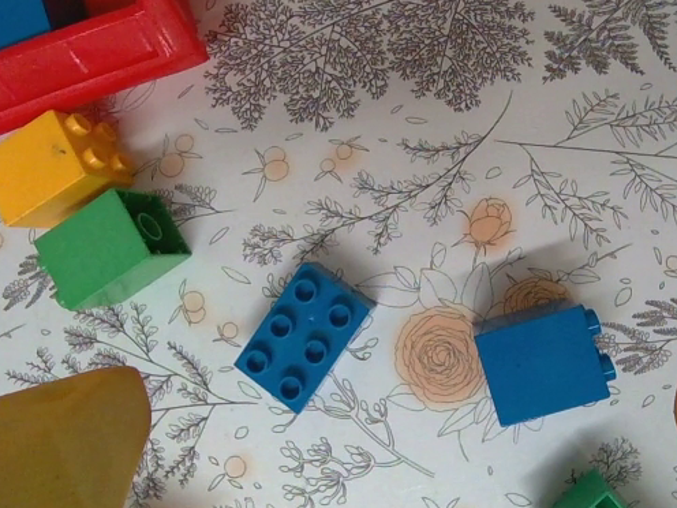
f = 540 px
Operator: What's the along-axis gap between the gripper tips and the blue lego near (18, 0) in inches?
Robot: 6.1 inches
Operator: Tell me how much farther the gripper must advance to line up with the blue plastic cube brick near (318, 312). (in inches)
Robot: 3.7 inches
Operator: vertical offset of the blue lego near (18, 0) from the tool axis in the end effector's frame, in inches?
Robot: 2.0 inches up
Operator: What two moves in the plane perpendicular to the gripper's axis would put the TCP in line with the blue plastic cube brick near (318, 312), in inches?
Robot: 1.3 inches left and 2.2 inches down
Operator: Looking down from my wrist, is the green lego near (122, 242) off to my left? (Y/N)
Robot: Y
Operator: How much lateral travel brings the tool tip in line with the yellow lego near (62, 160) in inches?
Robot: 5.3 inches left
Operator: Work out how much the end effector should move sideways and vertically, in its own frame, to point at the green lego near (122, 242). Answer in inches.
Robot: 4.2 inches left and 1.2 inches down
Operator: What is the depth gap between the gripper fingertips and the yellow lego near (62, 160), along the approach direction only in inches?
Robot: 4.8 inches
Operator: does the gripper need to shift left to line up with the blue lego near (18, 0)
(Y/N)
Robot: Y
